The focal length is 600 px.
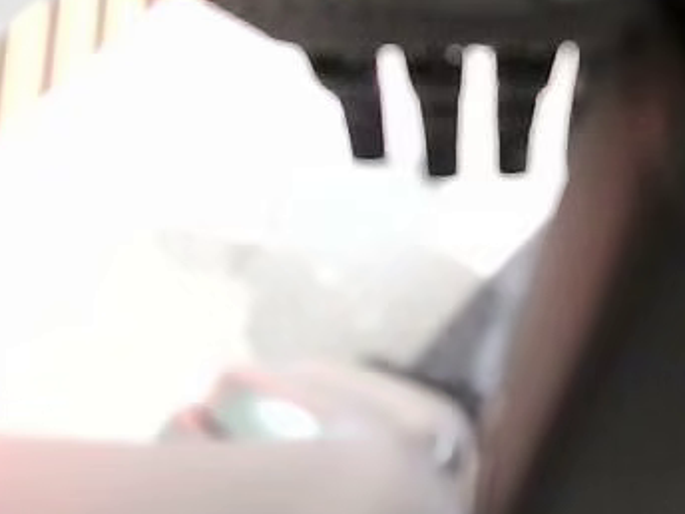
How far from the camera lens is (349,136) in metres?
0.158

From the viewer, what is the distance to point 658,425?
69 millimetres

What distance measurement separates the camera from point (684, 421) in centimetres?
6.7

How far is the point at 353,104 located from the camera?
0.140 m

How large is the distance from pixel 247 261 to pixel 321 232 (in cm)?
6.4

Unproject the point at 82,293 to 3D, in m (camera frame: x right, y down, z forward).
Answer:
(-0.203, 0.028, 0.550)

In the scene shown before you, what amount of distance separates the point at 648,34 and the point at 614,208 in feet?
0.060

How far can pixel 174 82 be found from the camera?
21.95 inches

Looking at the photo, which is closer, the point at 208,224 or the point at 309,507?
the point at 309,507

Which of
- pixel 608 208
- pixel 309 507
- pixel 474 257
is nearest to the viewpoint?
pixel 608 208

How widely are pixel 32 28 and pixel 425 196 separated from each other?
370 millimetres

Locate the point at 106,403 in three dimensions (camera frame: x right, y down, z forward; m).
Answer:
(-0.177, 0.112, 0.528)

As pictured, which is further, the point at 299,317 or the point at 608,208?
the point at 299,317

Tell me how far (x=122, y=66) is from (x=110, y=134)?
60 millimetres

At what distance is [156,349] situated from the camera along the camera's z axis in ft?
1.740

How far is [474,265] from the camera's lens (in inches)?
19.10

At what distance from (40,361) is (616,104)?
0.554m

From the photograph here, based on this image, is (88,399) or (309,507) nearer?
(309,507)

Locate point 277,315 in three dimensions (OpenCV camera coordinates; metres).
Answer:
(-0.049, 0.046, 0.513)

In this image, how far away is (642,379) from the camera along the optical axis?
66 mm

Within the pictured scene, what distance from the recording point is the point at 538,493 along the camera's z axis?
8.3cm

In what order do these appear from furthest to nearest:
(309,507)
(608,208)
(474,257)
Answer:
(474,257), (309,507), (608,208)

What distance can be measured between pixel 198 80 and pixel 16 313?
23.6 centimetres
